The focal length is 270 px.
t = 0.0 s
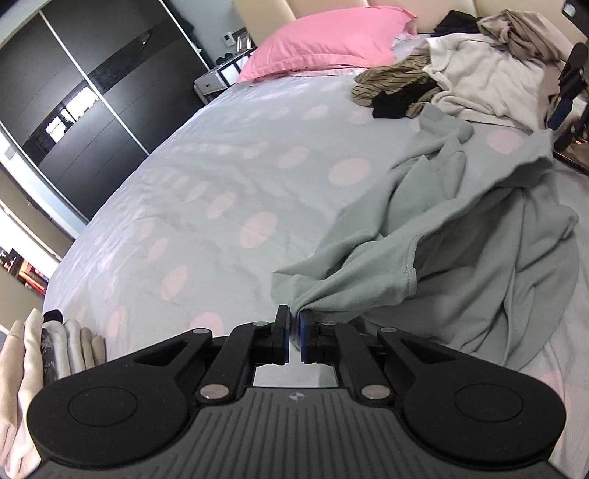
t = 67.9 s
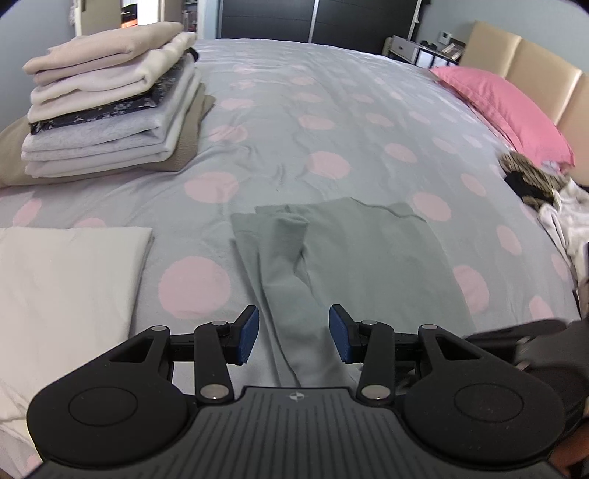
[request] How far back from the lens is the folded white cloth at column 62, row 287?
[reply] 20.1 cm.
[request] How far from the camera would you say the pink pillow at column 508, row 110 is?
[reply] 75.6 cm.
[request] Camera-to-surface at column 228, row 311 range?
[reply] 24.3 cm.
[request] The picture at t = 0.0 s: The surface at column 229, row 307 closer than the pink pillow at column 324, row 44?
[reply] Yes.
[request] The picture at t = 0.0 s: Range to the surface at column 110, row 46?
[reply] 138.4 cm.
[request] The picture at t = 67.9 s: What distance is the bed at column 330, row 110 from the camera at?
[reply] 56.4 cm.
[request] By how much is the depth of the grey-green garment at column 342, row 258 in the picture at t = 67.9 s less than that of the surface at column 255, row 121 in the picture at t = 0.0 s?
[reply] 50.3 cm.
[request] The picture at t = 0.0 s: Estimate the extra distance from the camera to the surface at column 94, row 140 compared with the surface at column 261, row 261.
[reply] 128.2 cm.
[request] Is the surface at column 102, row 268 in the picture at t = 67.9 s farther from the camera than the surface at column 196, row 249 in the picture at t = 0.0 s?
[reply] No.
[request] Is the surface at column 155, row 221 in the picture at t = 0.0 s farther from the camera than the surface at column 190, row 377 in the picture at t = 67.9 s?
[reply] Yes.
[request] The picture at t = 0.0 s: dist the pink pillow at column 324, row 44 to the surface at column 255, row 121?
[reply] 39.0 cm.
